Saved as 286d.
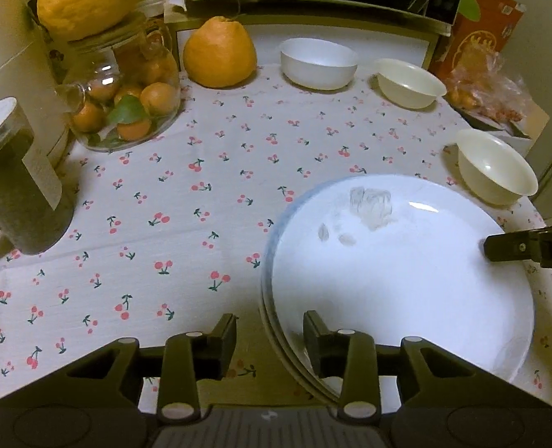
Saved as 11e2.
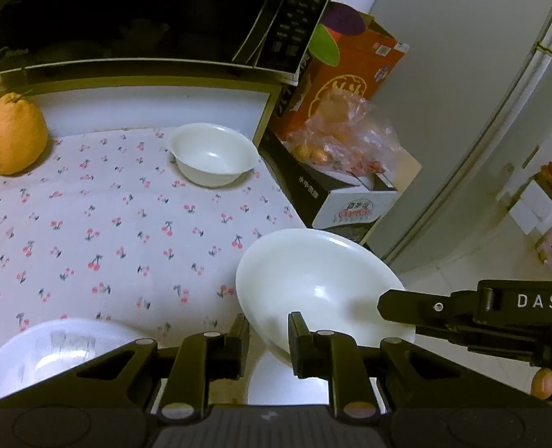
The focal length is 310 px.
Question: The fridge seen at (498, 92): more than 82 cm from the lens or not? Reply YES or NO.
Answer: NO

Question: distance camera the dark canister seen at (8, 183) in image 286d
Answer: 15.4 cm

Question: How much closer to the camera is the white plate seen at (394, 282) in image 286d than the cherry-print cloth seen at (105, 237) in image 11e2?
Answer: 7.2 cm

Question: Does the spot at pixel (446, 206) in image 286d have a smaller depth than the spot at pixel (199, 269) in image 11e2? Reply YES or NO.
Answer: YES

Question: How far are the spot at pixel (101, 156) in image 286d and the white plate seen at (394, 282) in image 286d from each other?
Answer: 29.5 cm

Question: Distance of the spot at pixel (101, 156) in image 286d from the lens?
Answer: 27.6 cm

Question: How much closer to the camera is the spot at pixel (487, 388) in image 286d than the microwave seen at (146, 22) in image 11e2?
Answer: 22.1 cm

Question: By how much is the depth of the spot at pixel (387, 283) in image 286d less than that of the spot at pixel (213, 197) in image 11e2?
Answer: 16.9 cm

